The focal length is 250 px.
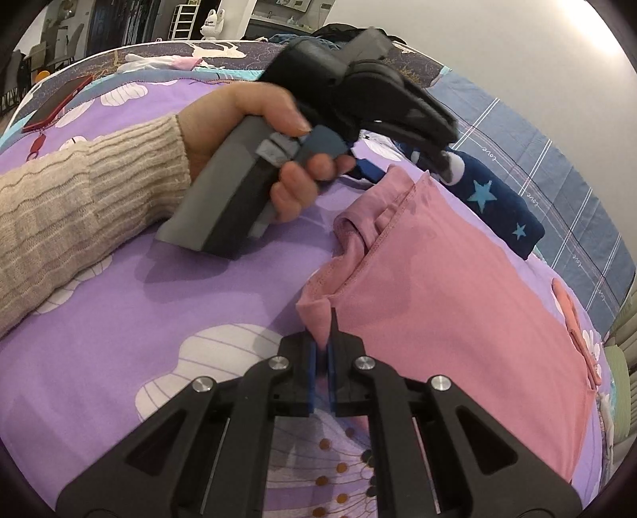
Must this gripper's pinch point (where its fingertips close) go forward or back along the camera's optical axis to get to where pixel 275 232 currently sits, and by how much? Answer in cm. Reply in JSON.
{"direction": "forward", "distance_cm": 2.6}

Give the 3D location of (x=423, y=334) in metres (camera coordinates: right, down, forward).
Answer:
(0.062, 0.049, 0.132)

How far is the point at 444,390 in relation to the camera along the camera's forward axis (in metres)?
0.060

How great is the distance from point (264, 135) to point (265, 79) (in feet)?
0.113

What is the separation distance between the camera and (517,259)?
281 millimetres

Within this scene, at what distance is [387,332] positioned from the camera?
0.125m

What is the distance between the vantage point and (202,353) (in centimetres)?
9.5

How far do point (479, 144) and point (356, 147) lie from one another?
742 millimetres

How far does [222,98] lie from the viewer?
0.350 ft

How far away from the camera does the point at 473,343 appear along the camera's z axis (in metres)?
0.139

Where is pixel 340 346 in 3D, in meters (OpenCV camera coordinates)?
(0.008, 0.037, 0.092)

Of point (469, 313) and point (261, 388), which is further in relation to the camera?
point (469, 313)

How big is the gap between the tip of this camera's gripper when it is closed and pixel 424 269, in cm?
8.7

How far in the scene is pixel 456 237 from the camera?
8.63 inches

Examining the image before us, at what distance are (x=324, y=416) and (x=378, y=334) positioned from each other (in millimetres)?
51

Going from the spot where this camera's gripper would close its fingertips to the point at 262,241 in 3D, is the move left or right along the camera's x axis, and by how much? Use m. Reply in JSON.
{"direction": "left", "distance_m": 0.036}

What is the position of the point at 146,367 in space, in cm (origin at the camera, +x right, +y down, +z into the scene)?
(-7.6, 5.0, 7.9)

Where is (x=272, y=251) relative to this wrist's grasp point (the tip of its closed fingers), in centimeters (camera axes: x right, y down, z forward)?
(-3.0, -3.7, 1.7)

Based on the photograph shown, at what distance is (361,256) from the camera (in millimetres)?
153

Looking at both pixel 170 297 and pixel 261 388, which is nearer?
pixel 261 388

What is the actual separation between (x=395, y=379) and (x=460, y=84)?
47.38 inches

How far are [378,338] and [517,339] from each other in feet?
0.518

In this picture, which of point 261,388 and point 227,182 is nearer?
point 261,388

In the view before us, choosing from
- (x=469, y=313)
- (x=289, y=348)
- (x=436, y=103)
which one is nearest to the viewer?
(x=289, y=348)

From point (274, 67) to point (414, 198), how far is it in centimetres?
16.2

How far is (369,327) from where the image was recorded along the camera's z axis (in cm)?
12.3

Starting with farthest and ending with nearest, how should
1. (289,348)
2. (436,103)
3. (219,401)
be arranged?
(436,103) > (289,348) > (219,401)
